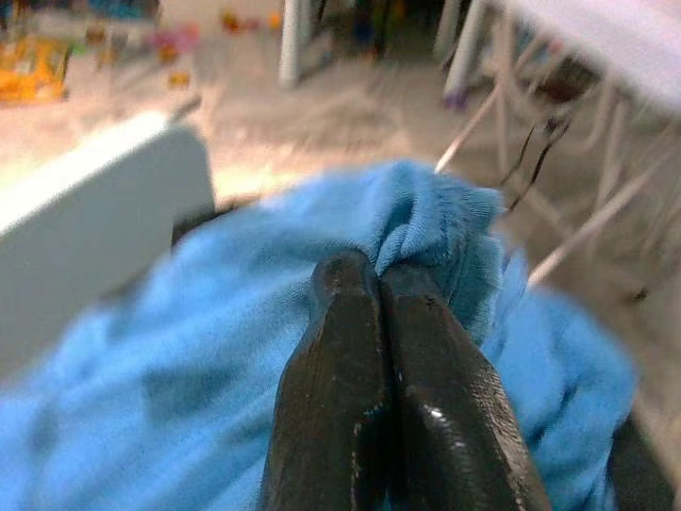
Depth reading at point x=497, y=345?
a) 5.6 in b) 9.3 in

b) 9.3 in

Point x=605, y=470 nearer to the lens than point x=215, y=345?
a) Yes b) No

b) No

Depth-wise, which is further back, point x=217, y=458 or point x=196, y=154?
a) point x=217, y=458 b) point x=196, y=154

b) point x=196, y=154

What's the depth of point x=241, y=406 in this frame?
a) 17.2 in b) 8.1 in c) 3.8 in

c) 3.8 in

